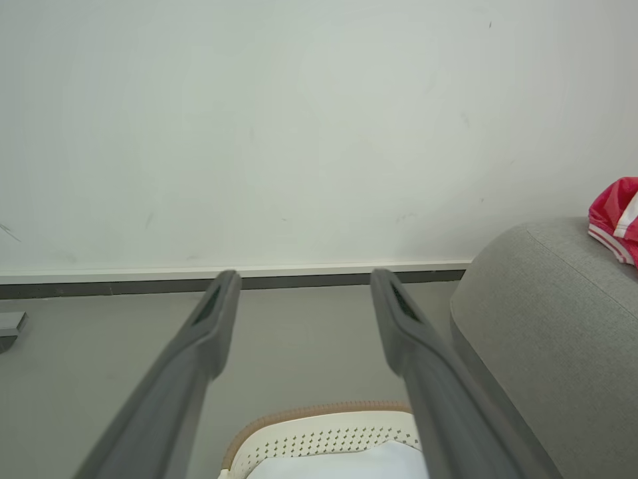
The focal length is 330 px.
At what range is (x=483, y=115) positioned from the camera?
27.76 inches

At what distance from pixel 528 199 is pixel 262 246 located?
69.2 cm

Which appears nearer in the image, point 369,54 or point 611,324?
point 611,324

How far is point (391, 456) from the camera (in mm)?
469

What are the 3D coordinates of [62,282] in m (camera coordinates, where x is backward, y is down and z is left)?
(-0.663, 0.093, 0.562)

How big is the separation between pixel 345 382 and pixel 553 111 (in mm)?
736

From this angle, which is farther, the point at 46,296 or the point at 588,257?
the point at 46,296

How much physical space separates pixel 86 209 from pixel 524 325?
31.88 inches

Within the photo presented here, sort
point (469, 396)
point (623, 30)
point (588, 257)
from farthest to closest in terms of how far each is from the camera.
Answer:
1. point (623, 30)
2. point (588, 257)
3. point (469, 396)

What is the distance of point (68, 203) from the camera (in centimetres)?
59.3

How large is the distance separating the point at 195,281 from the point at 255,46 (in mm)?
508

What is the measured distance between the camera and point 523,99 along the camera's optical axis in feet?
2.317

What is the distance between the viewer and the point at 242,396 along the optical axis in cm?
57.5

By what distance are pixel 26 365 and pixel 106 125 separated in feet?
1.541

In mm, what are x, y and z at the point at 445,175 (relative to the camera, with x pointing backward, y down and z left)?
(-767, -145, -288)

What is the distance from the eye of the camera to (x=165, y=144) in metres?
0.583

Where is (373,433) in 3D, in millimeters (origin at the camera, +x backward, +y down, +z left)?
(-466, 285, -79)

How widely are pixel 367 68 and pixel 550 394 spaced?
1.973 ft

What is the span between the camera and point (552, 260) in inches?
20.12

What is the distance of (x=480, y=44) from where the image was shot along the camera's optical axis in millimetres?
623

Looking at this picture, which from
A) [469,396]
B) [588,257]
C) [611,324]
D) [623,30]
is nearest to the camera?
[469,396]

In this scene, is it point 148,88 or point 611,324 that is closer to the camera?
point 611,324

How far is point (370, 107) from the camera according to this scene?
0.640m
